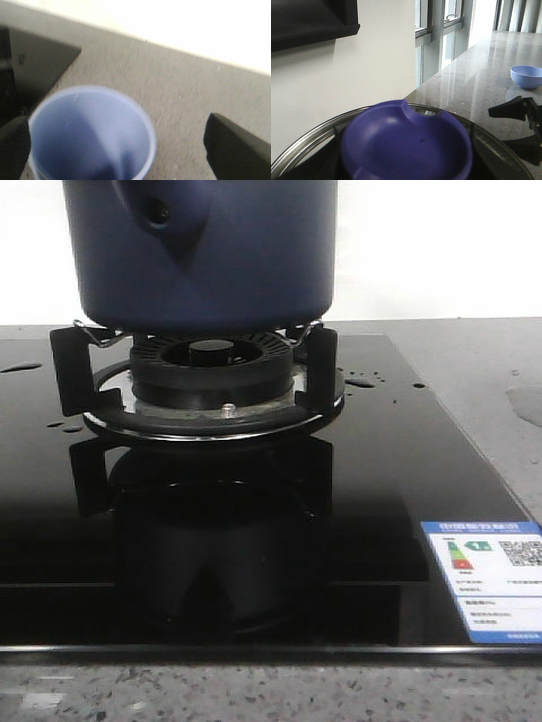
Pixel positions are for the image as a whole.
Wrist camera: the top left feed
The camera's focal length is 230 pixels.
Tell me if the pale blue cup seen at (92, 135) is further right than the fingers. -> nope
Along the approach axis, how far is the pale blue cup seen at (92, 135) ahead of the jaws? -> approx. 78 millimeters
